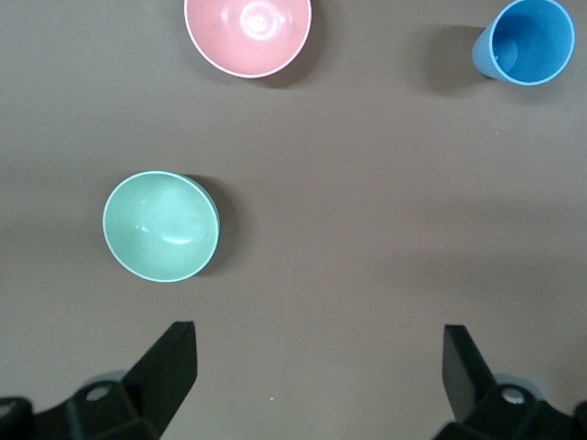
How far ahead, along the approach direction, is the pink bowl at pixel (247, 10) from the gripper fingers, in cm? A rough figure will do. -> 35 cm.
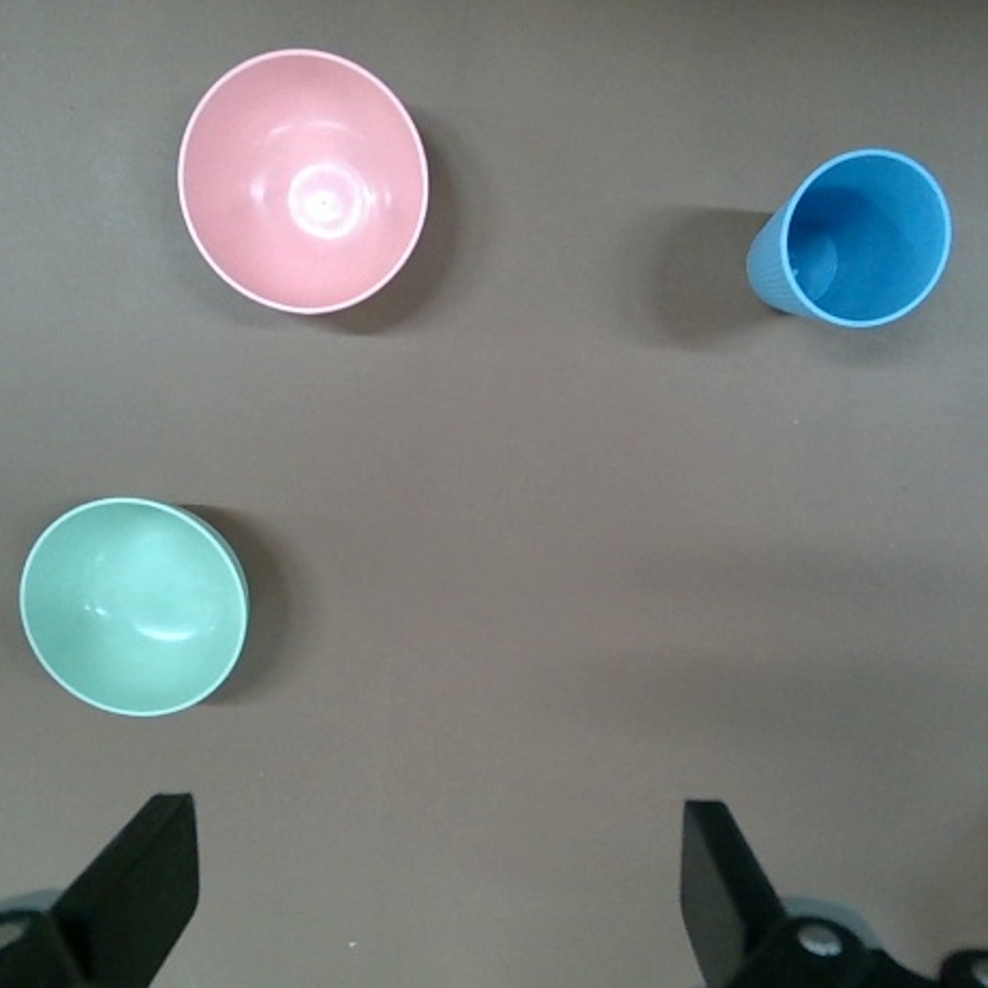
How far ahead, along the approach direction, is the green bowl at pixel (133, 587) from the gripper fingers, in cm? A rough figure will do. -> 37 cm.
